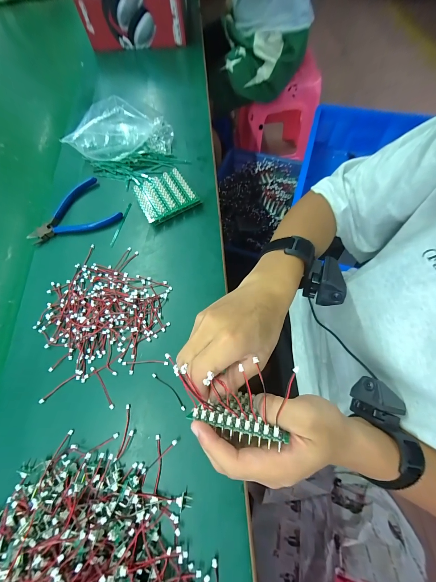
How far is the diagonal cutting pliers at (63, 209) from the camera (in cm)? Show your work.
Edges: (26, 237), (97, 184)
Physical size across the view: about 14.5 cm
Size in pixels = sqrt((97 - 26)^2 + (237 - 184)^2) = 89 px
Focal length: about 230 px
Depth = focal length * physical size / size in pixels = 230 * 14.5 / 89 = 37.5 cm
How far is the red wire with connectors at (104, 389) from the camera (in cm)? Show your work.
Edges: (93, 366), (110, 408)
Physical size across the view: about 5.6 cm
Size in pixels = sqrt((110 - 93)^2 + (408 - 366)^2) = 45 px
Depth = focal length * physical size / size in pixels = 230 * 5.6 / 45 = 28.6 cm
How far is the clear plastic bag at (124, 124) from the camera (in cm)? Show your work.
Edges: (61, 139), (173, 132)
Physical size across the view: about 20.1 cm
Size in pixels = sqrt((173 - 61)^2 + (139 - 132)^2) = 112 px
Depth = focal length * physical size / size in pixels = 230 * 20.1 / 112 = 41.3 cm
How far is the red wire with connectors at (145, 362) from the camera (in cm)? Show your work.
Edges: (122, 362), (168, 362)
Physical size across the view: about 5.8 cm
Size in pixels = 168 - 122 = 46 px
Depth = focal length * physical size / size in pixels = 230 * 5.8 / 46 = 29.0 cm
